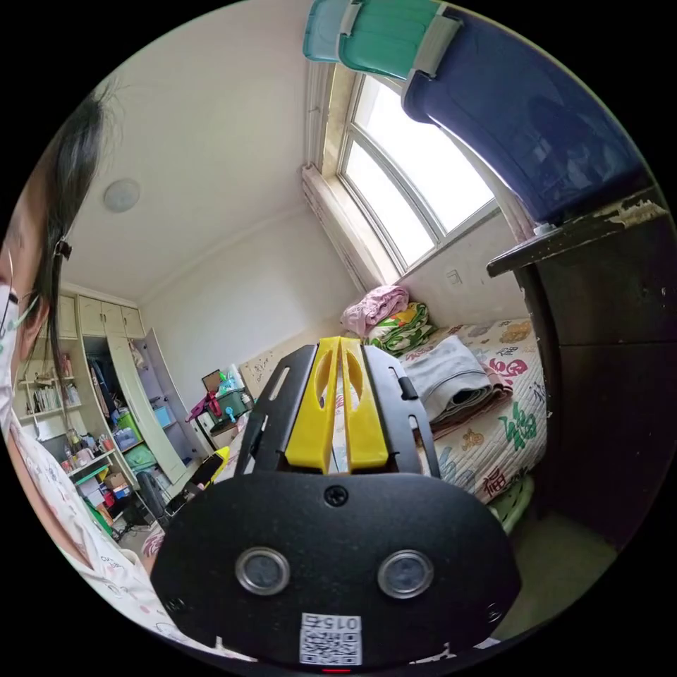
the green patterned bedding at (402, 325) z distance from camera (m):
1.80
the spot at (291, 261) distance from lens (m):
3.01
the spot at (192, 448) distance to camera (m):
2.69
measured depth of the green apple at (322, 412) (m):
not in the image
